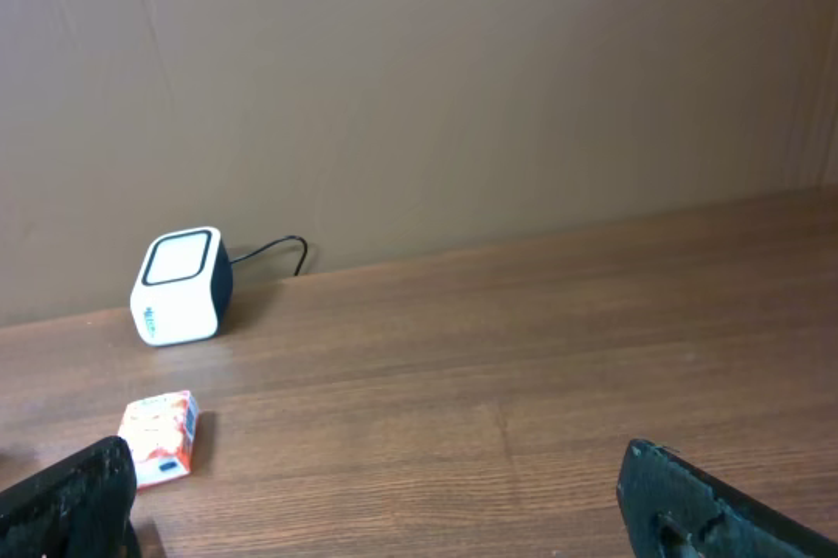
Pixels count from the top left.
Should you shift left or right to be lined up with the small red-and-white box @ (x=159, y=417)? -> Left
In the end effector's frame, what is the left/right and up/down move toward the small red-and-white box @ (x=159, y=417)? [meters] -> 0.167 m left, then 0.183 m down
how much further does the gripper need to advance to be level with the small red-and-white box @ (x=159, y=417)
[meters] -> Approx. 0.228 m
